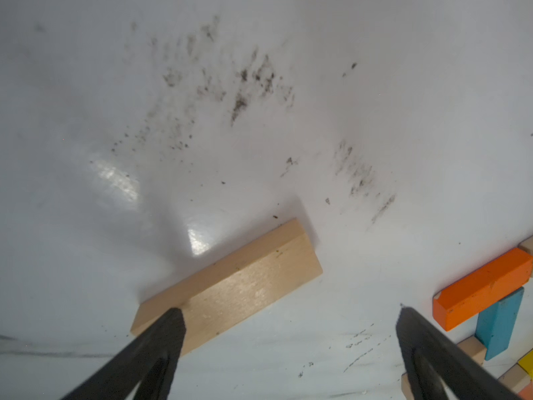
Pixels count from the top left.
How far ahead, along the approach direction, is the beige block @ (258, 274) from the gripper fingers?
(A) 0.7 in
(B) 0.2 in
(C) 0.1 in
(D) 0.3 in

(A) 0.7 in

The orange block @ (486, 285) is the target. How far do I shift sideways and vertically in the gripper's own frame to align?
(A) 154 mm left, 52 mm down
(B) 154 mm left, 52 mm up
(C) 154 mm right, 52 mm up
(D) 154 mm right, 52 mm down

(D) 154 mm right, 52 mm down

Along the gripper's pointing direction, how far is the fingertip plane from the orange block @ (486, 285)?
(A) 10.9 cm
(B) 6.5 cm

(B) 6.5 cm

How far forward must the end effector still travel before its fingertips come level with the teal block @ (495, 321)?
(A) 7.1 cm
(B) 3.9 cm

(A) 7.1 cm

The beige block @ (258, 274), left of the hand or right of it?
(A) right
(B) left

(B) left

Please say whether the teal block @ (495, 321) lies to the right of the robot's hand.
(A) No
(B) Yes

(B) Yes

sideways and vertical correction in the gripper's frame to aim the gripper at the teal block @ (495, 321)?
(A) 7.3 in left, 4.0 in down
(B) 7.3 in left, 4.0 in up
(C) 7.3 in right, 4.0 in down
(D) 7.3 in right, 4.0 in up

(C) 7.3 in right, 4.0 in down

